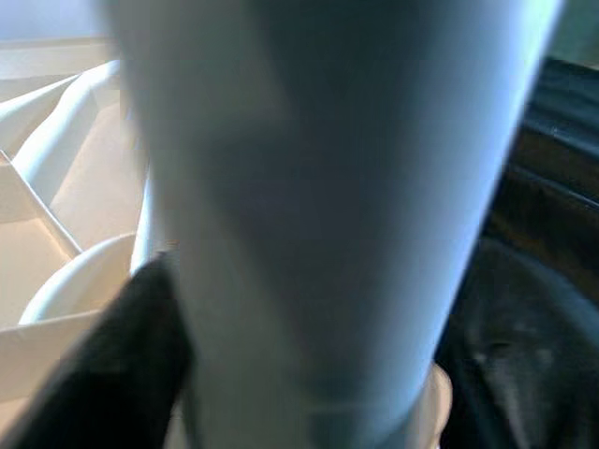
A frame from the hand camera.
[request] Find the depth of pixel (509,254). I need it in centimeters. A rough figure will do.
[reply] Roughly 7 cm.
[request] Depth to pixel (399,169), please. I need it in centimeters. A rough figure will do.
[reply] That's 6 cm.
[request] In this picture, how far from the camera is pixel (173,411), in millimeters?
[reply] The camera is 63 mm from pixel (173,411).
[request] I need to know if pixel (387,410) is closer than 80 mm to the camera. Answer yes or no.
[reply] yes
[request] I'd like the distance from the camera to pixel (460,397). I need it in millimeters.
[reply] Approximately 61 mm.
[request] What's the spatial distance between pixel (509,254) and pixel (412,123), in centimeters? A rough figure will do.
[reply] ~3 cm
